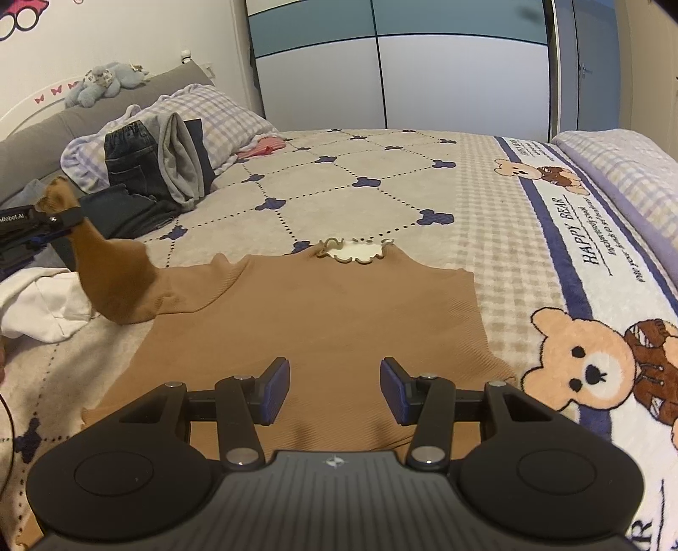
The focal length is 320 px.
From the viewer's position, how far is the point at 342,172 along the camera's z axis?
2.282 feet

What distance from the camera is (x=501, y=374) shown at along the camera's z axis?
207 mm

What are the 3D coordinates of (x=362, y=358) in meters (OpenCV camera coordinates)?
(0.024, 0.059, 0.258)

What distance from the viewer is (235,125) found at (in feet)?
3.04

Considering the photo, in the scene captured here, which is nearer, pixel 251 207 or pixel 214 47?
pixel 251 207

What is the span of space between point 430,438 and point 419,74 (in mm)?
1659

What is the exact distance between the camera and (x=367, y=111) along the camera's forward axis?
1477mm

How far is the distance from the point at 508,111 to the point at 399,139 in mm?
784

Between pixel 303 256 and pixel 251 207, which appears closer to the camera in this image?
pixel 303 256

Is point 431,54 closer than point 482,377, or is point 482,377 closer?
point 482,377

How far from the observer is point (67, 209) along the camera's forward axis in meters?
0.19

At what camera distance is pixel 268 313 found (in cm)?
32.2

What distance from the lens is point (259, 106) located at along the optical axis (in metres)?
1.70

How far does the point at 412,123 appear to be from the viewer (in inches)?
56.22

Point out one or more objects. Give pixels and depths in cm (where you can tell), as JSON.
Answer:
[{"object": "white garment", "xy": [38, 305]}, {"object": "checked pillow", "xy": [220, 119], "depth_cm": 89.0}, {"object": "bear-print blanket", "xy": [593, 297], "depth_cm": 27.2}, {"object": "white frilled collar", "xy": [356, 252], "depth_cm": 39.7}]

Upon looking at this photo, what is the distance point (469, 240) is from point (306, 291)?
23.3 centimetres

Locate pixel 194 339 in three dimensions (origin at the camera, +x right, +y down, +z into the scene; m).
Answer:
(-0.143, 0.053, 0.299)

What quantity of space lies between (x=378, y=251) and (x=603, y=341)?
0.938ft
